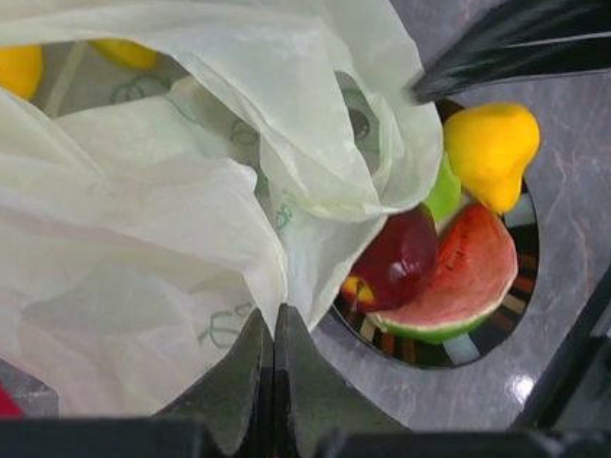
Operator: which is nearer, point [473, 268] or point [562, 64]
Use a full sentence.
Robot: Between point [473, 268] and point [562, 64], the one that comes first in depth is point [562, 64].
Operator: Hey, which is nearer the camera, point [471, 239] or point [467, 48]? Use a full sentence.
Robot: The nearer to the camera, of point [471, 239] and point [467, 48], is point [467, 48].
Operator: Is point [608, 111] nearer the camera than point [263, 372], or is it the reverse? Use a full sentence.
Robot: Between point [608, 111] and point [263, 372], the one closer to the camera is point [263, 372].
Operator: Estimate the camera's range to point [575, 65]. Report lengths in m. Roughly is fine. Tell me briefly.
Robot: The depth at point [575, 65] is 0.22m.
